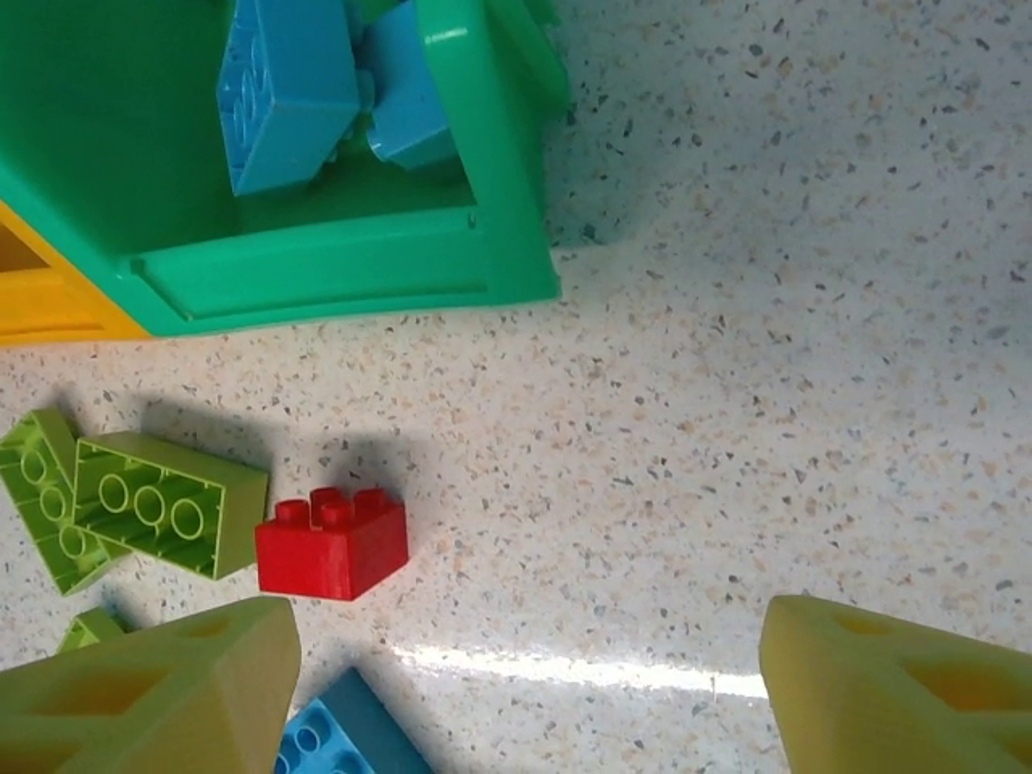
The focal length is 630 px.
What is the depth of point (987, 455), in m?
0.145
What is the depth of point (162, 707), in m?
0.061
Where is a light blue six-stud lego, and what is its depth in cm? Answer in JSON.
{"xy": [410, 136], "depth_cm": 14.9}
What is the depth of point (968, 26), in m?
0.140
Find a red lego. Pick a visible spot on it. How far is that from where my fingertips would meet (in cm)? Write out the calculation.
Where the fingertips would meet: at (527, 627), depth ≈ 9.3 cm
Red lego: at (328, 547), depth ≈ 17.0 cm
Ahead = object depth - fingertip depth = 17.0 - 9.3 = 7.7 cm
Right of the fingertips ≈ -5.3 cm
Down from the fingertips ≈ 0.7 cm
Total distance = √(ahead² + right² + down²) = √(7.7² + (-5.3)² + 0.7²) = 9.4 cm
